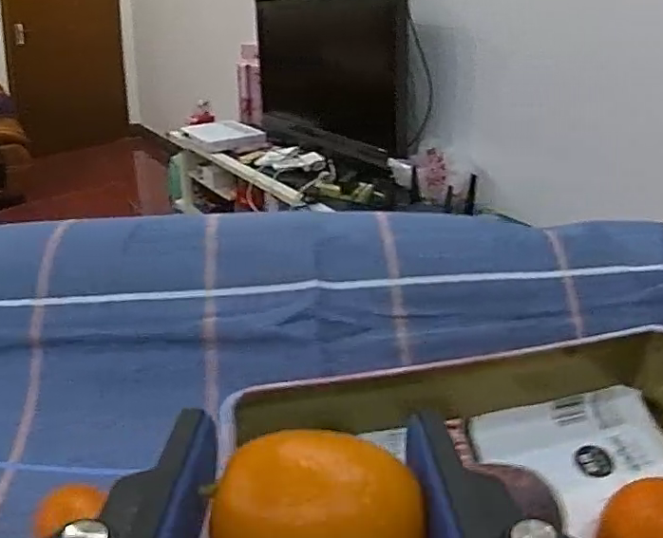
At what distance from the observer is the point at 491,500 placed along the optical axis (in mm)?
87

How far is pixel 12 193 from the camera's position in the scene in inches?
111.20

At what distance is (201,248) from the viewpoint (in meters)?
0.289

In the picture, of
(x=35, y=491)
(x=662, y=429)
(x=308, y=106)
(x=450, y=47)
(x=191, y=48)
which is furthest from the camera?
(x=191, y=48)

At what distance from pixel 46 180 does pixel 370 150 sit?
2556mm

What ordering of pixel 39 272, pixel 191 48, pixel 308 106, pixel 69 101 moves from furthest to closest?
pixel 69 101
pixel 191 48
pixel 308 106
pixel 39 272

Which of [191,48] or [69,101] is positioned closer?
[191,48]

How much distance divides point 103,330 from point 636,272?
0.276 meters

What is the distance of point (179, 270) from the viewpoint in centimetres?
28.0

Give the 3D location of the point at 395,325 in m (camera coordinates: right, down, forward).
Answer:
(0.030, 0.027, 0.270)

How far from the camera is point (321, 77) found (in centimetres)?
173.2

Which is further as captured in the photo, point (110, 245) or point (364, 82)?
point (364, 82)

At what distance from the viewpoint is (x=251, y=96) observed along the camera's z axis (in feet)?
7.296

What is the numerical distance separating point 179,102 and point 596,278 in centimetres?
336.1

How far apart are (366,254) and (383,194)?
3.883ft

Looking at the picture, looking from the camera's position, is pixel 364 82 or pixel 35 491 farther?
pixel 364 82

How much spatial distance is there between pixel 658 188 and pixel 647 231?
0.914 m

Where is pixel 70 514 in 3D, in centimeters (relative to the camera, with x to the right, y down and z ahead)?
(-8.6, 8.2, 16.7)

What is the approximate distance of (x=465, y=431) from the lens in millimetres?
235

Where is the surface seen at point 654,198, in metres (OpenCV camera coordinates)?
(0.675, -0.148, 1.074)

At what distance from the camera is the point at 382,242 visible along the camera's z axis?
29.1 cm

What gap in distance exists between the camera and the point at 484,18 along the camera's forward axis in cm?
133.6

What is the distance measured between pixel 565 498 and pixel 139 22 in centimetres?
421.0
